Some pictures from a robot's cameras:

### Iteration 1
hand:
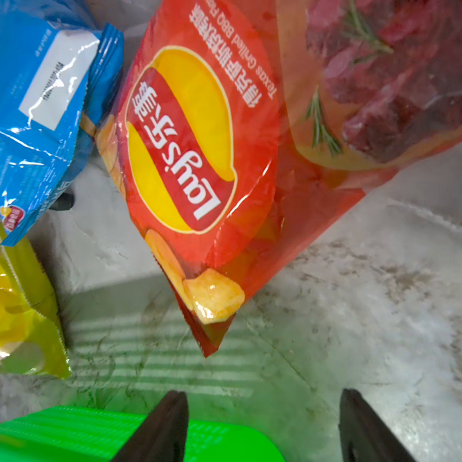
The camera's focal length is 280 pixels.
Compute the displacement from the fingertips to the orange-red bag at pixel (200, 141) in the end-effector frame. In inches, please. 1.1 in left / 2.8 in up / 2.5 in forward

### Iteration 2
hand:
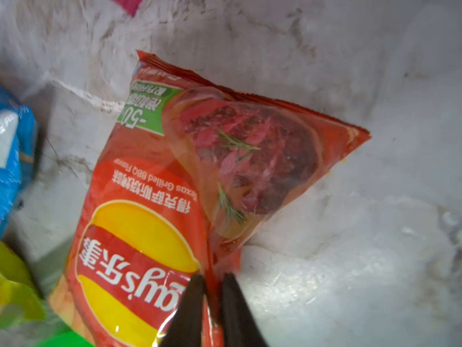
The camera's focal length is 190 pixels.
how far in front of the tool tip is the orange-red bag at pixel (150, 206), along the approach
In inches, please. approx. 0.6 in
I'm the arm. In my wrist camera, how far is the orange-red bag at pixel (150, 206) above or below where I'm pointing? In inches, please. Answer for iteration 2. 1.3 in up
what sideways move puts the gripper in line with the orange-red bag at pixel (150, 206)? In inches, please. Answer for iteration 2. 1.2 in left
